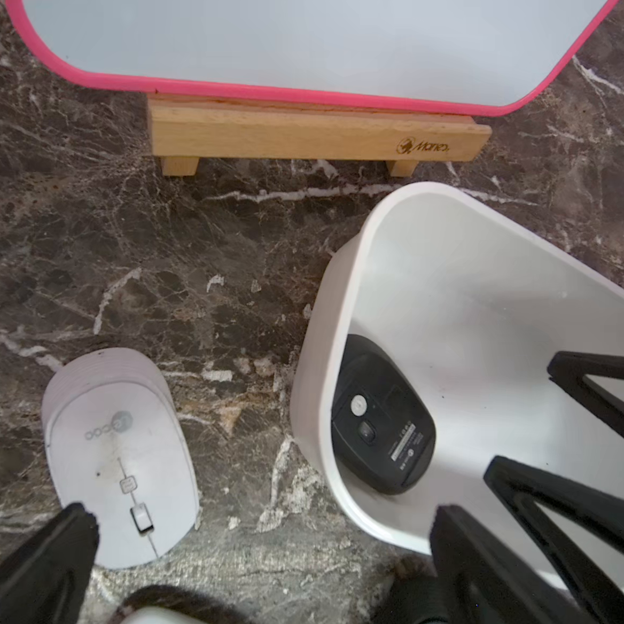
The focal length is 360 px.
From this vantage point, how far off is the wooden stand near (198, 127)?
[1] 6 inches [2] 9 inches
1

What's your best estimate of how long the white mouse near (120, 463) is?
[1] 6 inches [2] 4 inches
2

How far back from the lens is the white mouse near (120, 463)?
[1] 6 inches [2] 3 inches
1

